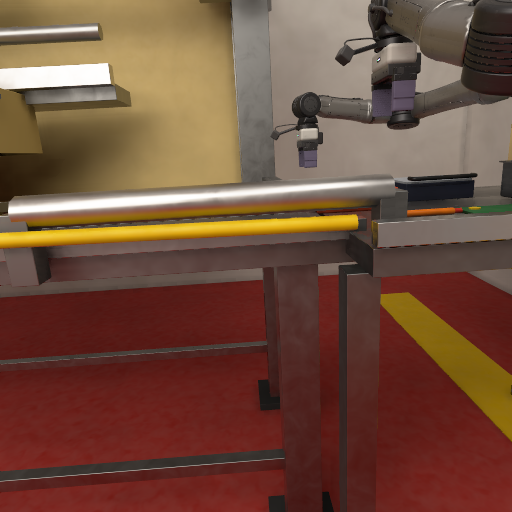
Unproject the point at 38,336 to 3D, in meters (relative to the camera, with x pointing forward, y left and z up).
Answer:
(2.416, 1.338, -0.495)

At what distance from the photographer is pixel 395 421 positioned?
4.876 ft

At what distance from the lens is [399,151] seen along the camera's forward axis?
3041 mm

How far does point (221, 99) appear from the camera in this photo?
154.6cm

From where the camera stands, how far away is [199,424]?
153.4 cm

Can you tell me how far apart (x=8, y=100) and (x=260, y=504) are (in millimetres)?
1402

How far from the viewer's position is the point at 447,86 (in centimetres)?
110.3

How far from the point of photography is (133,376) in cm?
190.4

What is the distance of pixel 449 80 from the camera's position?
2928mm

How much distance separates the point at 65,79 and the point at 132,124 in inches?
14.62

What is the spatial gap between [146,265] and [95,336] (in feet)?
5.915

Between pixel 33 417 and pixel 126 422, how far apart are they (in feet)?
1.360

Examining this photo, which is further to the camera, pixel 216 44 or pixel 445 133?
pixel 445 133

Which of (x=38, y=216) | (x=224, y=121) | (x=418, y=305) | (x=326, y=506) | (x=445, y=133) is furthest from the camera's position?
(x=445, y=133)

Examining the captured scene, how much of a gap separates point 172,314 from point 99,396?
0.920 m

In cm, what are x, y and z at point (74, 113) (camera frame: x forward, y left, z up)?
(153.5, 70.9, 55.7)

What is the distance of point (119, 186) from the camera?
161.2cm

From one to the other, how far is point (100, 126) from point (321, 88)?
188.7 centimetres

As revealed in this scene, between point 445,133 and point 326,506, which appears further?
point 445,133

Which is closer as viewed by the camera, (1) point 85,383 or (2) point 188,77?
(2) point 188,77

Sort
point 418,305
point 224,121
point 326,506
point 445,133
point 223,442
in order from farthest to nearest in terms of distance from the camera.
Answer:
point 445,133 → point 418,305 → point 224,121 → point 223,442 → point 326,506

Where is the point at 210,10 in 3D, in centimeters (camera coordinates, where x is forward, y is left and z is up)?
(146.7, 17.0, 91.7)

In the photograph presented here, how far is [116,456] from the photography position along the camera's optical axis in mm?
1393
